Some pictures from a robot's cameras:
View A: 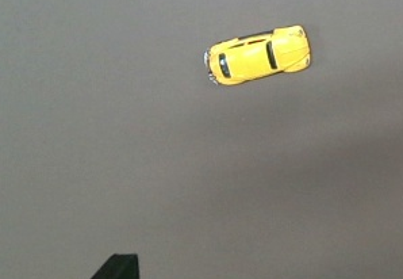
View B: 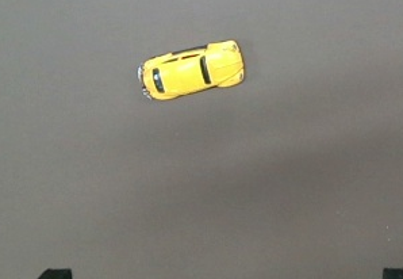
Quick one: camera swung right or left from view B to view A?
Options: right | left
left
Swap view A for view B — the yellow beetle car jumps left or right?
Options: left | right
left
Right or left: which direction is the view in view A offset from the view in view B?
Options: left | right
left
